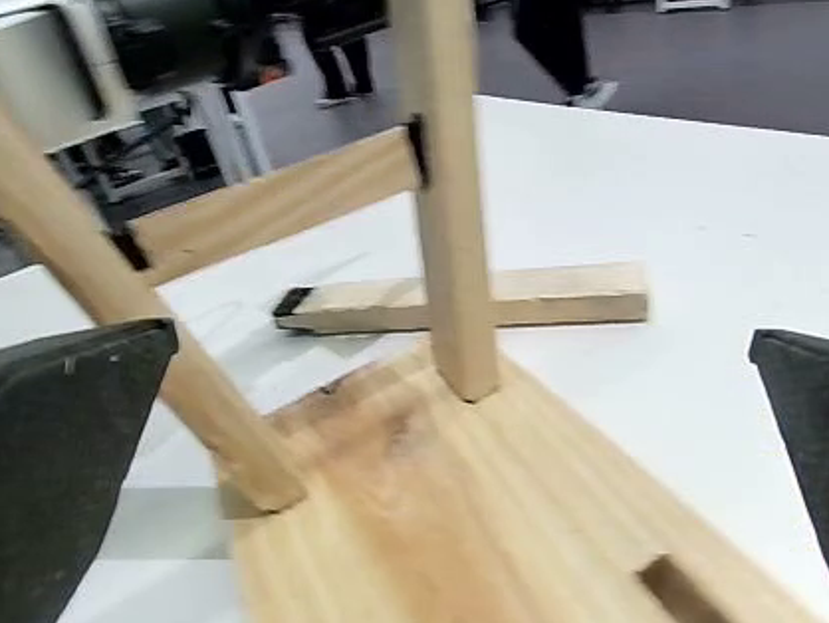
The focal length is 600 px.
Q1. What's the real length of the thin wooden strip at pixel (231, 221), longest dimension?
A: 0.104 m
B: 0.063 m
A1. A

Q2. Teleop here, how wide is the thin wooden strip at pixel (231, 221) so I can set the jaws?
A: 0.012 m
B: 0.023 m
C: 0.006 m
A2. B

